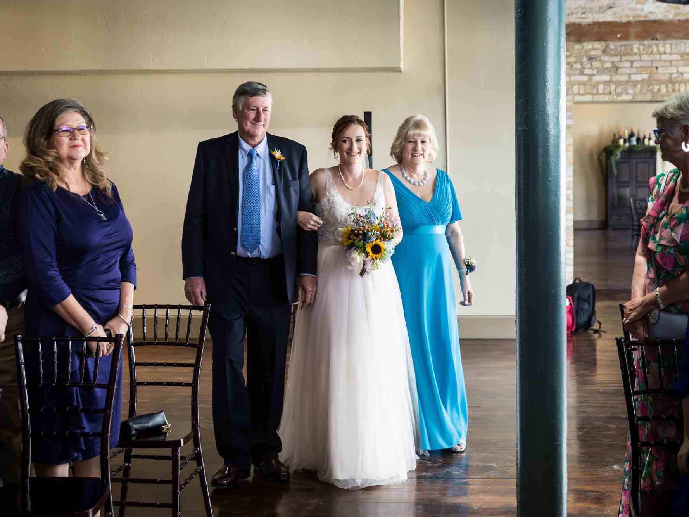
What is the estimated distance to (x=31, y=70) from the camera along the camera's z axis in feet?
23.9

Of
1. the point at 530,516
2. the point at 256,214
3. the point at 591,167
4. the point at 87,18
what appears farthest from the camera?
the point at 591,167

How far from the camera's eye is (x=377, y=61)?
7.12 meters

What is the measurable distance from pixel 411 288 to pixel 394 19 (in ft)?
12.1

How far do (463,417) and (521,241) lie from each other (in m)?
2.12

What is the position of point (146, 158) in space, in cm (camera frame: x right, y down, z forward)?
(-203, -102, 758)

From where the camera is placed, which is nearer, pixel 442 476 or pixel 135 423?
pixel 135 423

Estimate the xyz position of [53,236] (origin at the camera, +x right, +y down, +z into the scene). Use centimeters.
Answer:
(-113, -9, 288)

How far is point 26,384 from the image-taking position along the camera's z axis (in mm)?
2548

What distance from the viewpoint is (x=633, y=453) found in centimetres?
244

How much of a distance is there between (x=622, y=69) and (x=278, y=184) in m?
8.54

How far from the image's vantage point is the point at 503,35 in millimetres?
7337

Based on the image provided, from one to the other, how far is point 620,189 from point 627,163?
2.34ft

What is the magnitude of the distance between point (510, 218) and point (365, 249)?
13.2 ft

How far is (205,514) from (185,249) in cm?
128

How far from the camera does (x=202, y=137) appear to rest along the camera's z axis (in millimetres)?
7534

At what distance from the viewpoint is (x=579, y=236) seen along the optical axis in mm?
19036

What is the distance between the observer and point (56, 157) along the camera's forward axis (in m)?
2.93

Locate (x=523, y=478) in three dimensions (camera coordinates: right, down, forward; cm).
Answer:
(61, 75, 254)

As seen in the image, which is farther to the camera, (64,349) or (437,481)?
(437,481)

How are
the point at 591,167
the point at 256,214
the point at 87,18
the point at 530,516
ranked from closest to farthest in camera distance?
the point at 530,516
the point at 256,214
the point at 87,18
the point at 591,167

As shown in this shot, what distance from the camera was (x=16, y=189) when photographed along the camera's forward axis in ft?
10.5

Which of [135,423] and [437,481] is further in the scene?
[437,481]
